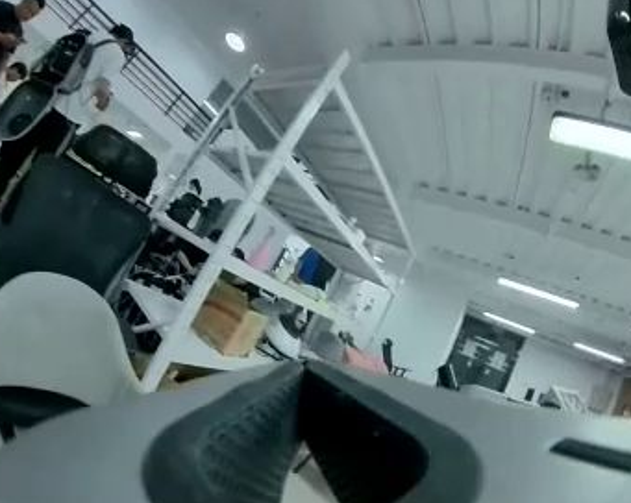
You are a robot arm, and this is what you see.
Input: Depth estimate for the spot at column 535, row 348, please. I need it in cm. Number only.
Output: 449.2
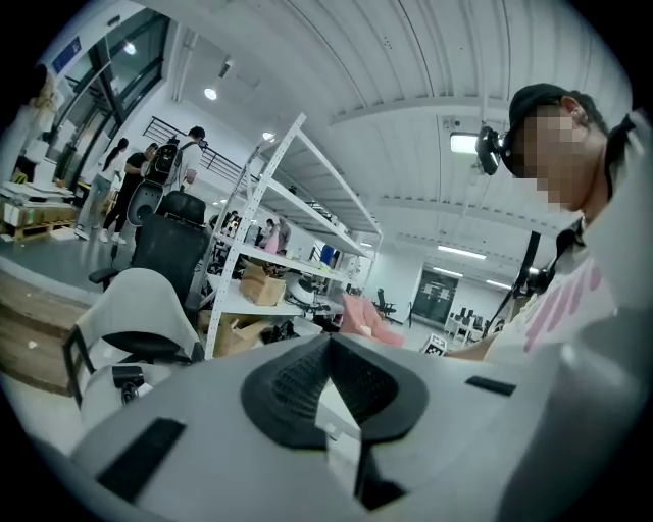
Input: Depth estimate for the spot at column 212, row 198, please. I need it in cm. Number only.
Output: 487.6
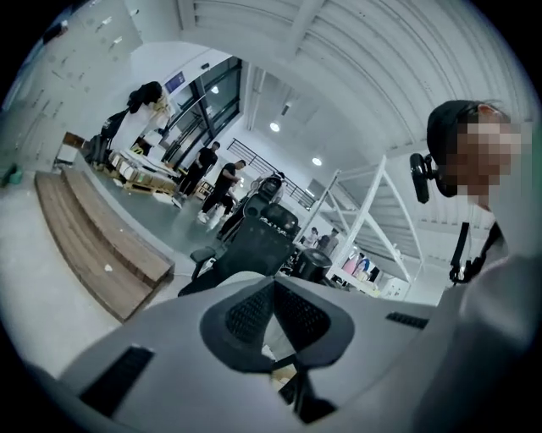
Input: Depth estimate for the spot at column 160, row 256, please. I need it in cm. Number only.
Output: 89.8
